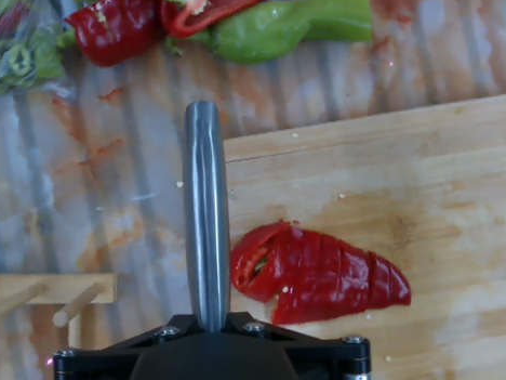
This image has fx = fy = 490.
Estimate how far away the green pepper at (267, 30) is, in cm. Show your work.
Physical size ≈ 12.6 cm
Opposite edges: (203, 43), (369, 10)
Size in pixels = sqrt((369 - 203)^2 + (43 - 10)^2) = 169 px
Distance from the camera = focal length * physical size / size in pixels = 490 * 12.6 / 169 = 36.5 cm
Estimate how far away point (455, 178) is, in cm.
37.3
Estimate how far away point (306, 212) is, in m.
0.373
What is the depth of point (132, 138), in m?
0.391
